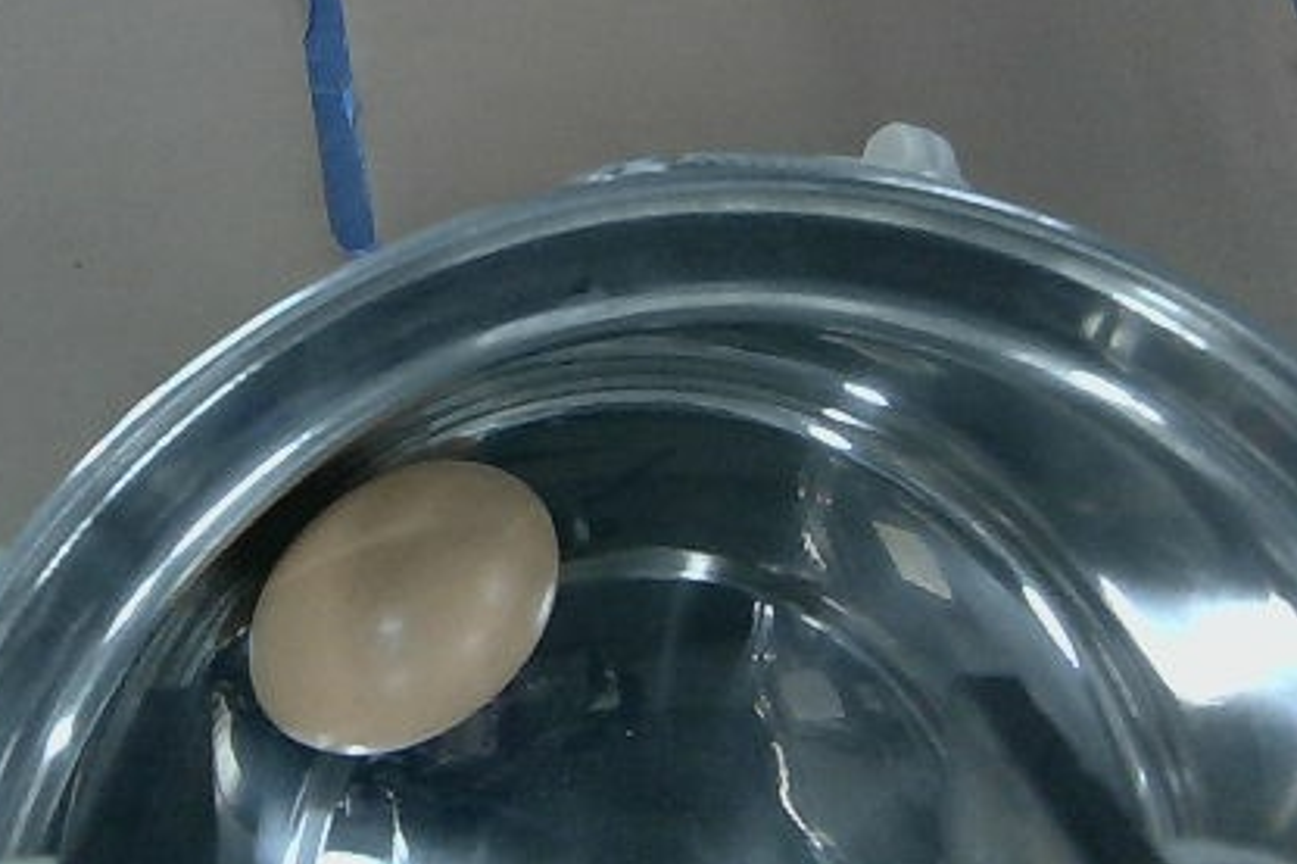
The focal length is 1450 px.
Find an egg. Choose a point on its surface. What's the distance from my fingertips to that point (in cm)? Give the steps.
Where the fingertips would meet: pixel (572, 742), depth: about 16.0 cm
Egg: pixel (400, 616), depth: about 23.8 cm
Forward = object depth - fingertip depth = 23.8 - 16.0 = 7.8 cm
Right of the fingertips: about -2.2 cm
Down from the fingertips: about 0.7 cm
Distance = sqrt(forward^2 + right^2 + down^2) = sqrt(7.8^2 + (-2.2)^2 + 0.7^2) = 8.1 cm
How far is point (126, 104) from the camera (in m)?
0.328
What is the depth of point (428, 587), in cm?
23.9
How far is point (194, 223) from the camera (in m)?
0.324
